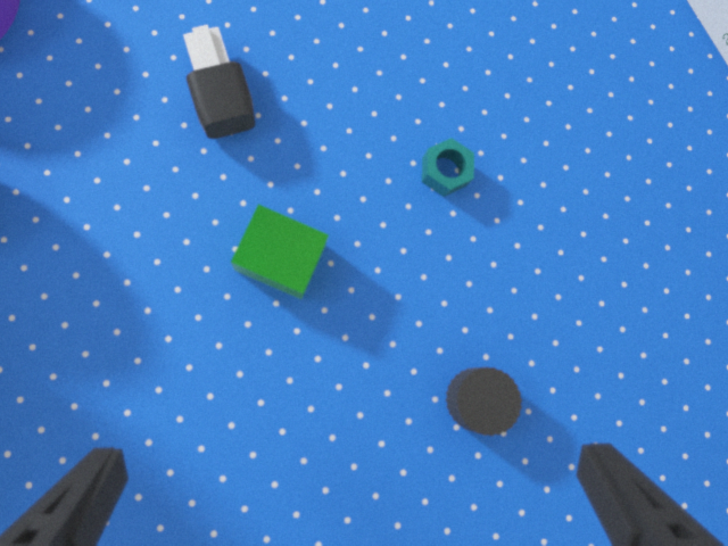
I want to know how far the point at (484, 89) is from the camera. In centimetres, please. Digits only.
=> 20.5
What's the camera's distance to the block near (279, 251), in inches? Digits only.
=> 6.7
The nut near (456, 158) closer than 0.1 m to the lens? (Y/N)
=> N
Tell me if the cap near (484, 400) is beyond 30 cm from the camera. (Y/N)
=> N
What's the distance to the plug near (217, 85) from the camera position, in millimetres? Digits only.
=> 177
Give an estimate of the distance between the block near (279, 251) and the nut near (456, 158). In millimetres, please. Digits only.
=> 71
